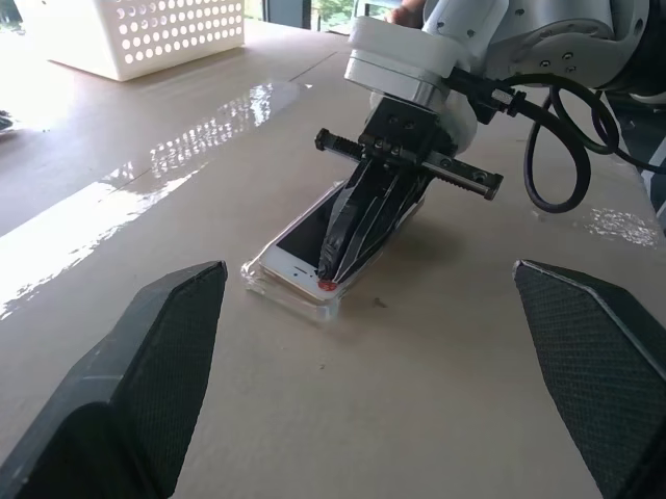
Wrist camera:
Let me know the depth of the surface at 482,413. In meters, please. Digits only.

0.180

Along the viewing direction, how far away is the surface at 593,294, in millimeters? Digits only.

73

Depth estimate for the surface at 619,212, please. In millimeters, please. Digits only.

313

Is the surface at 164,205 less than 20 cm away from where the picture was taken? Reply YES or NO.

NO

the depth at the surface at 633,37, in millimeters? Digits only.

226

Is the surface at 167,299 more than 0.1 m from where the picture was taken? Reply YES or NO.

NO

